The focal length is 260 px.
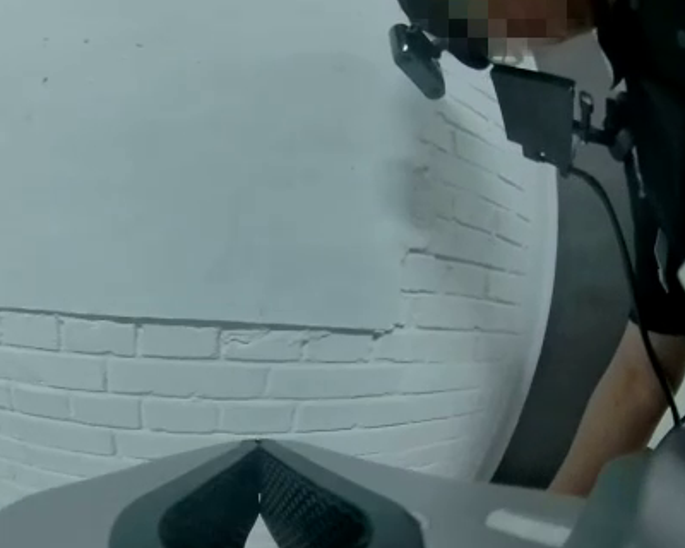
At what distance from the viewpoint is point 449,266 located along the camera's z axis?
0.463 metres

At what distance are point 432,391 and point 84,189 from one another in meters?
0.651

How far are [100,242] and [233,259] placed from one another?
17.9cm

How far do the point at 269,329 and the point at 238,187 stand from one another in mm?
193

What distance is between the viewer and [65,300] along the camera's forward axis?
21.5cm

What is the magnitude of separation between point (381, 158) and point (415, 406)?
428 millimetres

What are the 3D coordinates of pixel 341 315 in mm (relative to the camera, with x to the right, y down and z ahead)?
(0, 60, 378)

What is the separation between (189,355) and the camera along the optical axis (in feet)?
0.952

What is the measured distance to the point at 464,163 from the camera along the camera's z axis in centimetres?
47.5

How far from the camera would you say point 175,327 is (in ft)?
0.926

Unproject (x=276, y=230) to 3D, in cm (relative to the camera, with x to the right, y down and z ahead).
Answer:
(-8.3, -5.9, 33.2)

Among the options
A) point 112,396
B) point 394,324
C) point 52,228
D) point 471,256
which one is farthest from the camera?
point 471,256

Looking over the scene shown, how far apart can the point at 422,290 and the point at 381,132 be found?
25.3 cm

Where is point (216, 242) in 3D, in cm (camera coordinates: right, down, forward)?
(-15.4, -4.4, 30.1)

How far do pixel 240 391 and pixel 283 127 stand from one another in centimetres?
37.4

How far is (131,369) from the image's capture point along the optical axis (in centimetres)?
25.5

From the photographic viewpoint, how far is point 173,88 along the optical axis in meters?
0.271

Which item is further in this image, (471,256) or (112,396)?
(471,256)

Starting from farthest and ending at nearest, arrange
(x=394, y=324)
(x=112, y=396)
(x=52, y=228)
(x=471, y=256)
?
(x=471, y=256) → (x=394, y=324) → (x=112, y=396) → (x=52, y=228)

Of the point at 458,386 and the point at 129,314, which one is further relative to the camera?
the point at 458,386

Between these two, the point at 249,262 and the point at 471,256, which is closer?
the point at 249,262

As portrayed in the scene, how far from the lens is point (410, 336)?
0.436 m

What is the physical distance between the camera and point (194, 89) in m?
0.282
